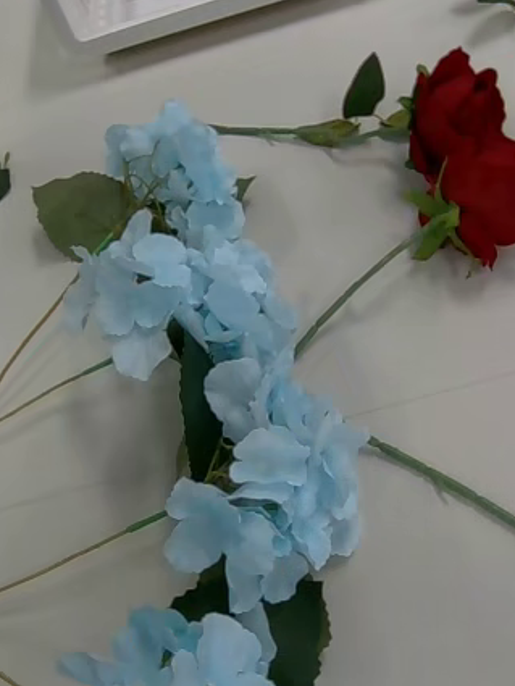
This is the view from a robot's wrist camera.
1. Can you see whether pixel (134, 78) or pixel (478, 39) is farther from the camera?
Pixel (134, 78).
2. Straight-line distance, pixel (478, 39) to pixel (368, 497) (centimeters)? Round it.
46 cm.
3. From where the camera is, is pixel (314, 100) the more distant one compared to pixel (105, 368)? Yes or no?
Yes.
